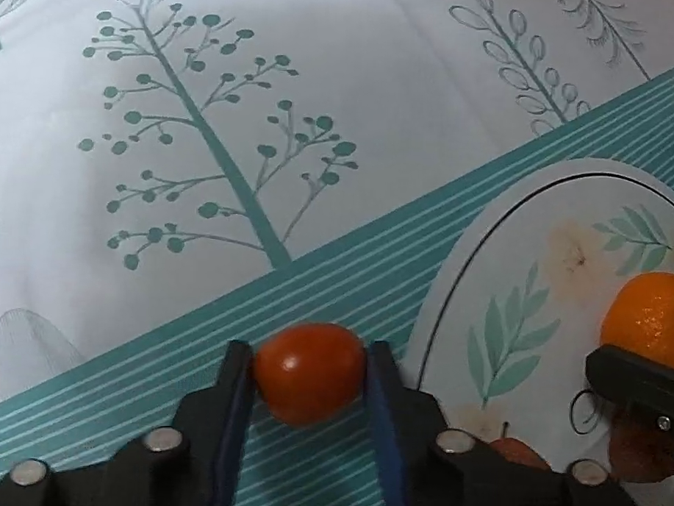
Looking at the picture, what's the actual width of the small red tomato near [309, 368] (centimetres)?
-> 2.8 cm.
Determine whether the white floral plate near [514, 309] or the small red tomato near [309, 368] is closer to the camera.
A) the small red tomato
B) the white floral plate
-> A
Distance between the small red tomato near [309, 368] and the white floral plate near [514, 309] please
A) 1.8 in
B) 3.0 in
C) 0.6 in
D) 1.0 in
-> B
